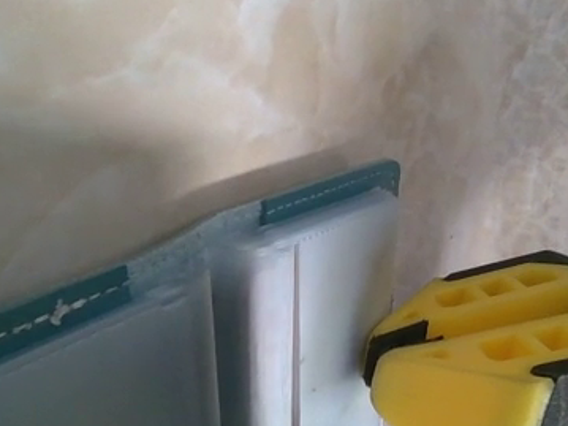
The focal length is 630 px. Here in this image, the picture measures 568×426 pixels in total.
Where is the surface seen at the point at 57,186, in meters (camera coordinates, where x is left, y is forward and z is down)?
(0.034, 0.096, -0.004)

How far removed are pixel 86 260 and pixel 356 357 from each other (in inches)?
3.18

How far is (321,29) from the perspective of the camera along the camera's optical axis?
0.151 m

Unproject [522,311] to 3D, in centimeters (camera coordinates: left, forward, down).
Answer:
(-6.2, 16.0, 2.6)

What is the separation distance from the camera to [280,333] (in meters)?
0.127

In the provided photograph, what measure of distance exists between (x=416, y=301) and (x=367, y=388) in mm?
27

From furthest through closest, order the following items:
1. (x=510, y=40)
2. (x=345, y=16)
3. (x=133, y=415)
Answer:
(x=510, y=40)
(x=345, y=16)
(x=133, y=415)

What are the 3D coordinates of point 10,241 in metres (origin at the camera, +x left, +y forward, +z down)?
(0.039, 0.090, 0.004)

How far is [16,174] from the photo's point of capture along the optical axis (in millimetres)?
90

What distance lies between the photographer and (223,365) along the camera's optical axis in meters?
0.125

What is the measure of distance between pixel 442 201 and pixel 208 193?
0.132 m

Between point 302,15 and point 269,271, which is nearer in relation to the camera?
point 269,271

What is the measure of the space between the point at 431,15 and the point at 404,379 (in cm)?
12.0

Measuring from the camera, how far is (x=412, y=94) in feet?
0.649

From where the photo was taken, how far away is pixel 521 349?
138 millimetres

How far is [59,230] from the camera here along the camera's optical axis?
0.317 feet

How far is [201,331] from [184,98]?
0.044 m

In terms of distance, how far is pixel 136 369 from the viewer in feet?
0.340

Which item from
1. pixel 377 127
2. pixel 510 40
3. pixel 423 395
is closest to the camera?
pixel 423 395

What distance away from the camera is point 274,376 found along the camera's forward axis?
12.7 cm

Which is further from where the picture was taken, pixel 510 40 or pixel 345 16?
pixel 510 40

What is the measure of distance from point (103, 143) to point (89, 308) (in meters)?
0.027
